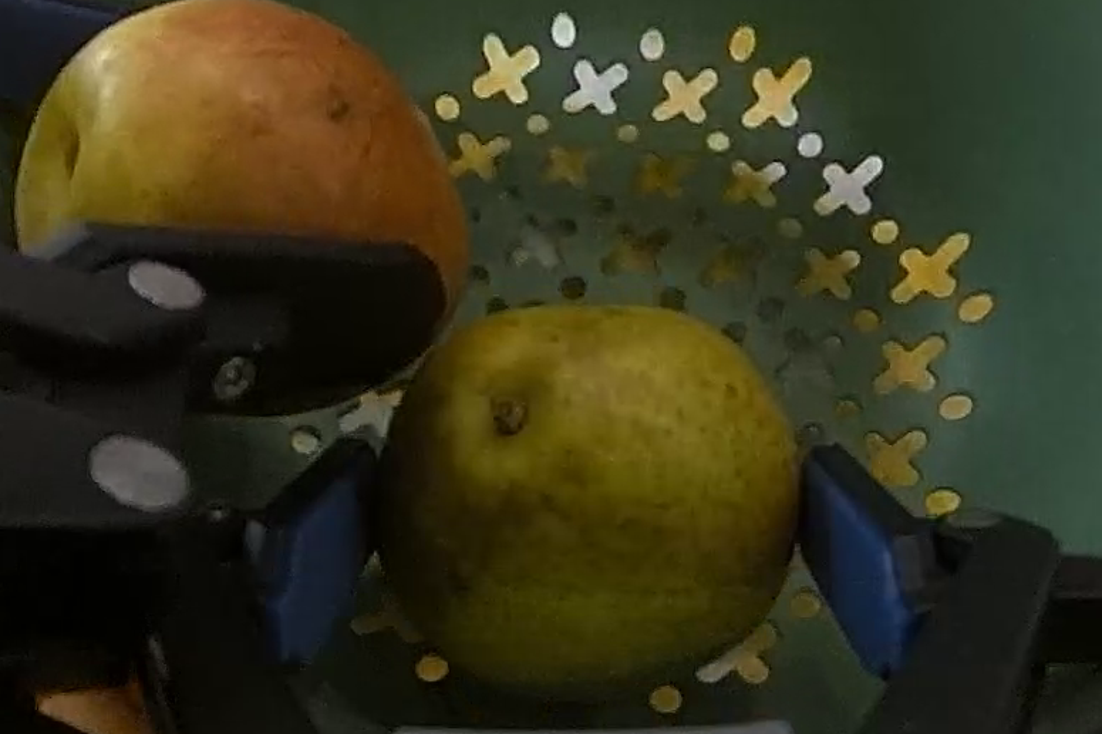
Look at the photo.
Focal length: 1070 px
<question>Judging by the image, how wide do you think the green-yellow pear near (585, 504) is in centimetres?</question>
<answer>5.2 centimetres</answer>
<question>Give me the range from the camera to the green-yellow pear near (585, 504). Report lengths in centimetres.</question>
<answer>11.9 centimetres</answer>
<question>What depth does the camera see the red-yellow pear near (236, 134) at in centimetres?</question>
<answer>12.3 centimetres</answer>
